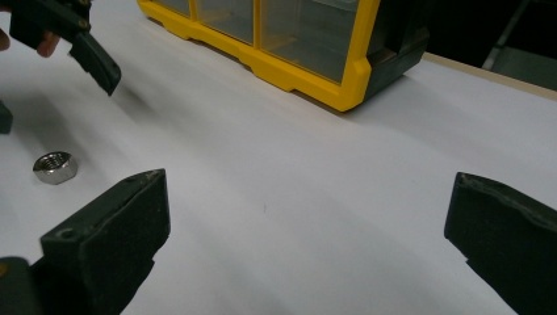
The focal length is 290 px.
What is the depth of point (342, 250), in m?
0.170
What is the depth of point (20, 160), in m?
0.210
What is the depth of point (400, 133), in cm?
25.9
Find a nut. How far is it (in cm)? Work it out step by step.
Location: (54, 166)
Endpoints: (49, 152), (61, 183)
Apparent span = √((61 - 49)² + (183 - 152)²) = 33 px
True span ≈ 2.4 cm
Distance = focal length · true span / apparent span = 290 · 2.4 / 33 = 21.1 cm
